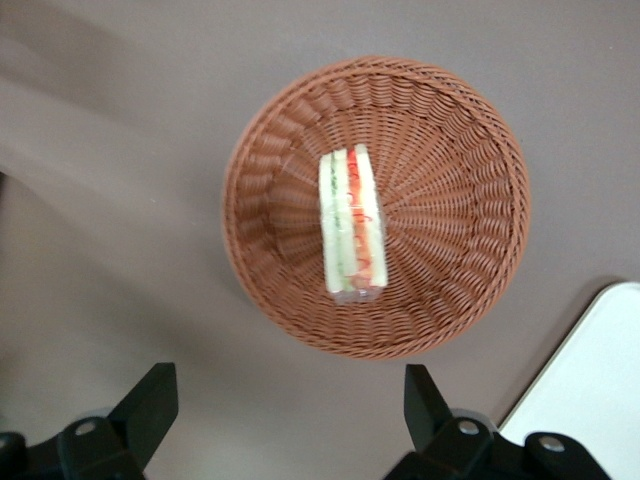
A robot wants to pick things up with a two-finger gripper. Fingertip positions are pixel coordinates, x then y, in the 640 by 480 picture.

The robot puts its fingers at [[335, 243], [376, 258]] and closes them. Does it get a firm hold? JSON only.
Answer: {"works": false, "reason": "too_narrow"}

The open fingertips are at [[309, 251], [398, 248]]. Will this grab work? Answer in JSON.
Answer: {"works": true}

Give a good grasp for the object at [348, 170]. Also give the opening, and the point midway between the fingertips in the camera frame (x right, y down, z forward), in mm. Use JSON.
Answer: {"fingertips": [[308, 249], [400, 239]], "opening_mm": 80, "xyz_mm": [27, -1, 335]}

